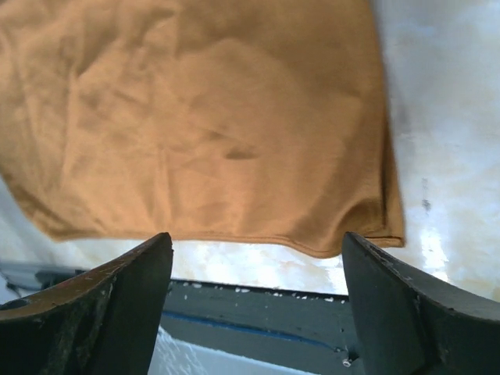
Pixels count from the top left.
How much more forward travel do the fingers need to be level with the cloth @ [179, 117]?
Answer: 11.8 cm
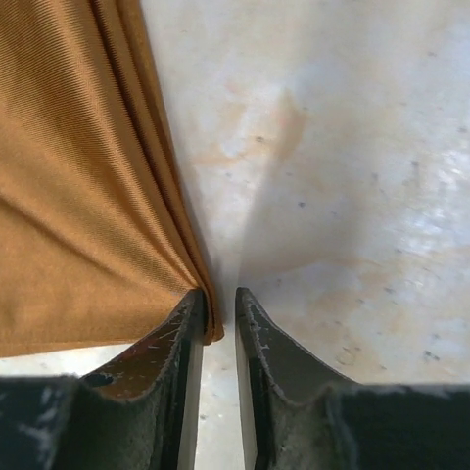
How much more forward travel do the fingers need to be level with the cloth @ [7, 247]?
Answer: 2.8 cm
